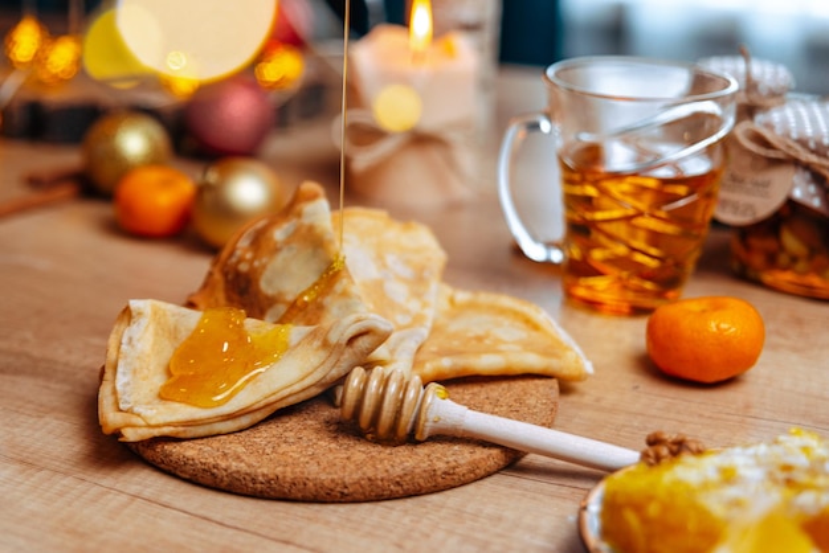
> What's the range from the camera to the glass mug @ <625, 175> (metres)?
0.734 m
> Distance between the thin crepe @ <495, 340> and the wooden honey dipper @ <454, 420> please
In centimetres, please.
8.5 cm
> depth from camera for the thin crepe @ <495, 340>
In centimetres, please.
68.0 cm
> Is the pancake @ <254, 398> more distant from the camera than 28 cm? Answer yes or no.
yes
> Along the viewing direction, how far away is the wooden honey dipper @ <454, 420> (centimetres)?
60.3 cm
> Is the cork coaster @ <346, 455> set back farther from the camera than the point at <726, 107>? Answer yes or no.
no
